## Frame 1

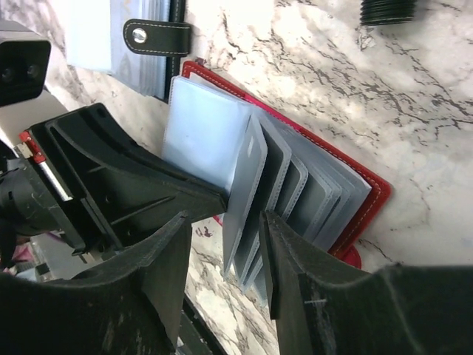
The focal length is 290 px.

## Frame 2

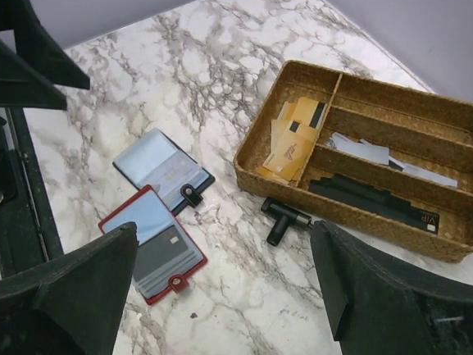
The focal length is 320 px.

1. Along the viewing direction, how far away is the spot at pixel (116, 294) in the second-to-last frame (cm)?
6.2 centimeters
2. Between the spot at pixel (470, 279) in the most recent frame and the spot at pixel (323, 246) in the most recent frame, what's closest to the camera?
the spot at pixel (323, 246) in the most recent frame
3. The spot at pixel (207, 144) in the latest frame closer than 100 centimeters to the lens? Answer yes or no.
yes
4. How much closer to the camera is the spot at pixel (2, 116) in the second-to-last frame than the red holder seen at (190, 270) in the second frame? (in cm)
29.2 centimeters
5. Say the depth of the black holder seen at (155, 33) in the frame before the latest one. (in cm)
19.2 centimeters
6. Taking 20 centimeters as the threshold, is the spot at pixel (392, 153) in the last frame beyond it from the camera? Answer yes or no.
yes
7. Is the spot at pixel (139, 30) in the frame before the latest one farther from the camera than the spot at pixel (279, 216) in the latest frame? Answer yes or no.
no
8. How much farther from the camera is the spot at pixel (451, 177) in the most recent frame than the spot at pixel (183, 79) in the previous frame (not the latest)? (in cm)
32.3 centimeters
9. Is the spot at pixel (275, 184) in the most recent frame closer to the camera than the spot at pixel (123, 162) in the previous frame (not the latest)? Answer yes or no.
no
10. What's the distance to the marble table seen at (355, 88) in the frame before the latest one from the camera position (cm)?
14.1 centimeters
